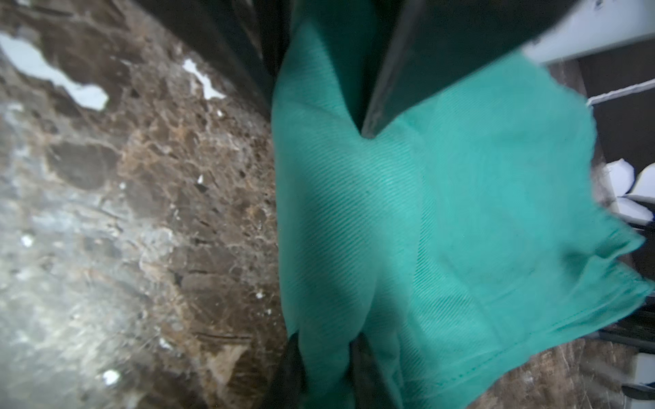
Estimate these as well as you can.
(1) Project the fingertip-to-fabric at pixel <451, 244> vector onto the approach axis: how long is it in mm? A rough figure will do.
Solution: 55 mm
(2) In the gripper's own frame, what is the left/right and up/down move toward the fabric at pixel <451, 244> in mm? A rough figure will do.
Solution: Right: 77 mm, up: 7 mm
